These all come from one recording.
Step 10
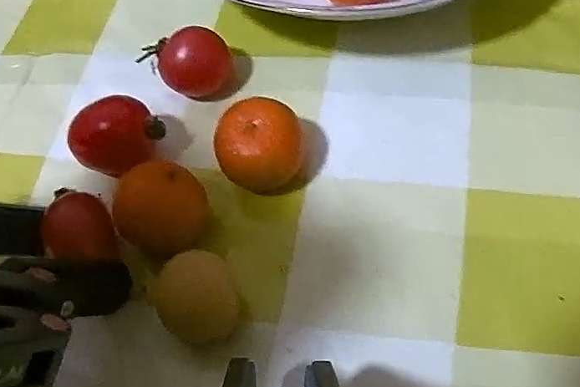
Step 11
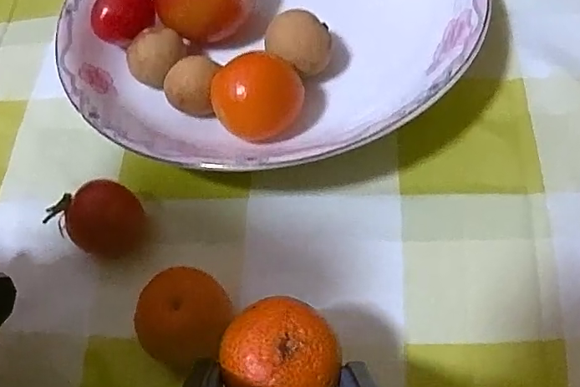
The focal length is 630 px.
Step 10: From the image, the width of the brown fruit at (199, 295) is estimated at 2.8cm.
